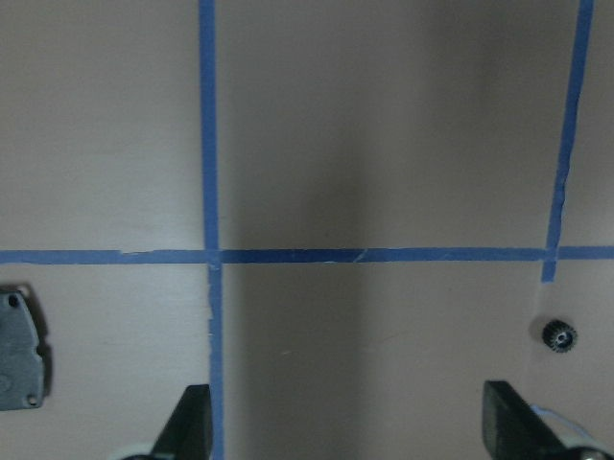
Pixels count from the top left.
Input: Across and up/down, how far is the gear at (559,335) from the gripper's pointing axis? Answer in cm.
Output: 17.3 centimetres right, 4.0 centimetres down
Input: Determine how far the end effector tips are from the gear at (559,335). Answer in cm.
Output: Roughly 24.6 centimetres
